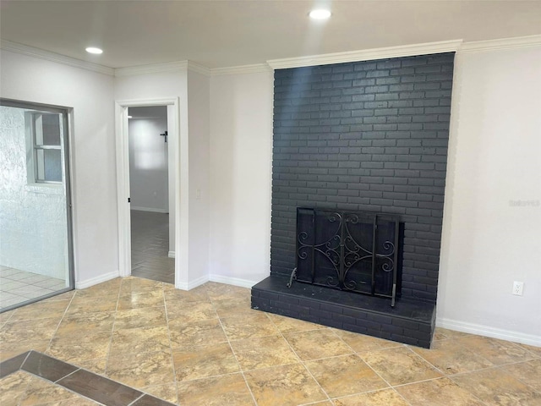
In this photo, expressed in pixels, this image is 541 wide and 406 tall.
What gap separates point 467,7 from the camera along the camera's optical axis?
229 centimetres

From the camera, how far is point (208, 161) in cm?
421

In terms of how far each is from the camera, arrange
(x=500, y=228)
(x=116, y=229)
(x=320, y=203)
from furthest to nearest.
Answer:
(x=116, y=229) → (x=320, y=203) → (x=500, y=228)

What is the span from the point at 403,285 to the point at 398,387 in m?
1.09

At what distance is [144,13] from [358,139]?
6.56 ft

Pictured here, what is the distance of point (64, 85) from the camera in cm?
372

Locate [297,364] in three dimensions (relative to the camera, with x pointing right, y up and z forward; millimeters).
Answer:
(194, -1141, 2668)

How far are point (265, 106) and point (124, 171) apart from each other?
178 cm

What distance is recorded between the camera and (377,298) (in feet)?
10.9

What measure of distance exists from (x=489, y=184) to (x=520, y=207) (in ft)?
0.91

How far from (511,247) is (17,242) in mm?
4493

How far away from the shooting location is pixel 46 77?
11.7 ft

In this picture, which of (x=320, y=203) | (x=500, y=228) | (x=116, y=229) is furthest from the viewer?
(x=116, y=229)

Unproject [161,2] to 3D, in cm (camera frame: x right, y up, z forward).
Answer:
(-67, 122, 230)

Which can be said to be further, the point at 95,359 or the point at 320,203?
the point at 320,203

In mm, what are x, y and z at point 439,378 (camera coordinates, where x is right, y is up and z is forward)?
(1124, -1169, 2523)

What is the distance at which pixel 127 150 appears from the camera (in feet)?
14.1

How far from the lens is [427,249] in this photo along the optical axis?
3.24 meters

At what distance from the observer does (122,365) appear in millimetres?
2617

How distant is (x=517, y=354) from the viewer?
2855mm

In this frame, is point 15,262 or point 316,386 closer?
point 316,386

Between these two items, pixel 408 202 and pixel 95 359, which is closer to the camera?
pixel 95 359

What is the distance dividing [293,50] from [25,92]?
2436mm
